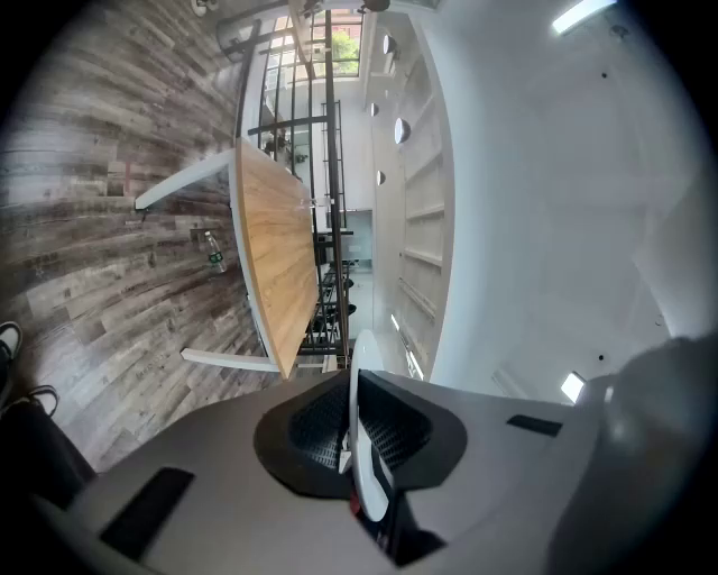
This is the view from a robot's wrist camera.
The distance from the camera to pixel (x=307, y=209) is 1112 millimeters.
Going straight from pixel (x=489, y=317) to pixel (x=294, y=208) covers 2240 millimeters.
The distance between the lens and pixel (x=489, y=317) is 1697 millimeters.
Of the pair pixel (x=451, y=153) and pixel (x=294, y=238), the one farther out is pixel (x=451, y=153).
Measured point to point, pixel (x=451, y=153) and pixel (x=290, y=312) are 1816 millimeters apart.
